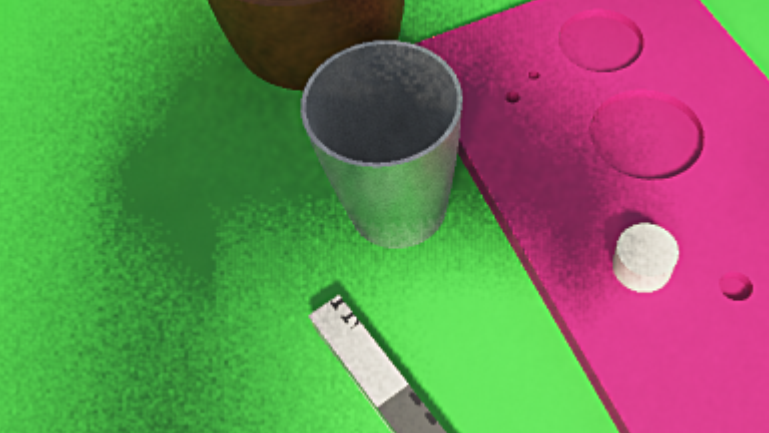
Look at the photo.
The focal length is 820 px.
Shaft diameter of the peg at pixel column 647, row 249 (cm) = 2 cm
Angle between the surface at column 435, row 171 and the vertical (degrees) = 6 degrees
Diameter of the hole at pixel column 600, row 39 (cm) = 3 cm
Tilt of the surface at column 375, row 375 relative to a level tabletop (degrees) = 0 degrees
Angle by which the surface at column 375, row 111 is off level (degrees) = 83 degrees
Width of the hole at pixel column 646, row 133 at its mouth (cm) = 4 cm
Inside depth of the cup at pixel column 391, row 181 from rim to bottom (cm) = 5 cm
